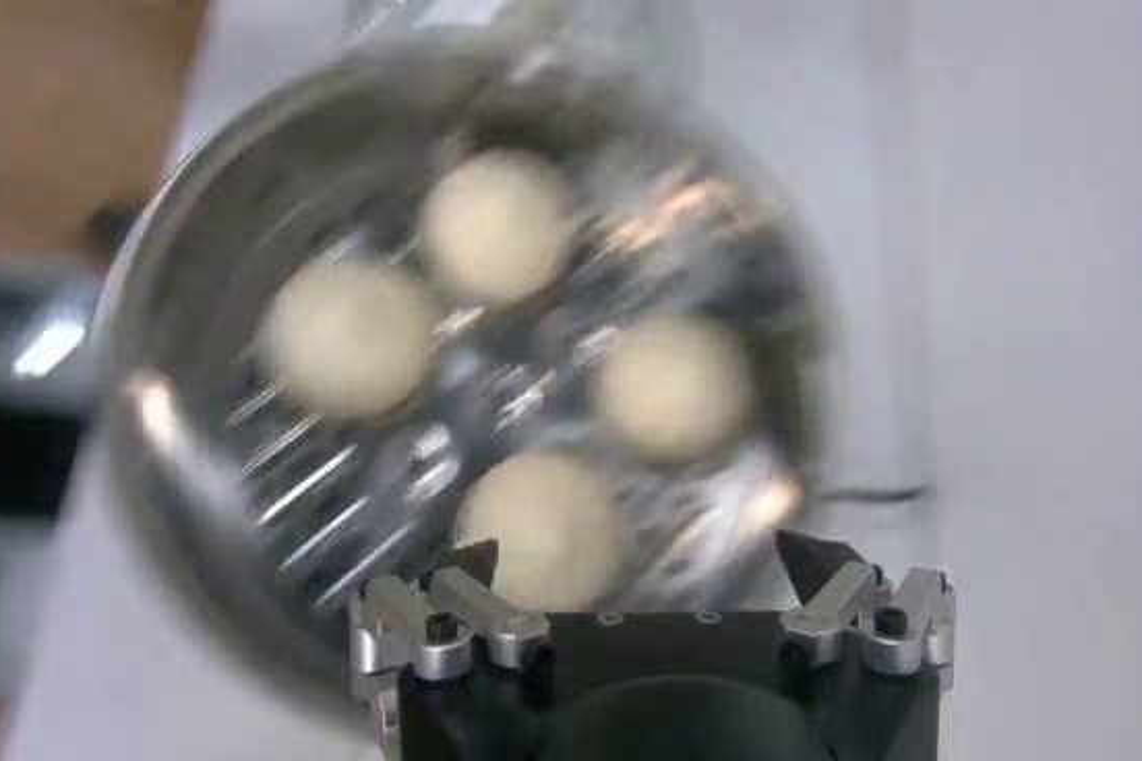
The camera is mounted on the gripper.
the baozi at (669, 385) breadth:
7 centimetres
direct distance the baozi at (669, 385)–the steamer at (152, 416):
22 centimetres
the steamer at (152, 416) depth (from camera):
27 centimetres
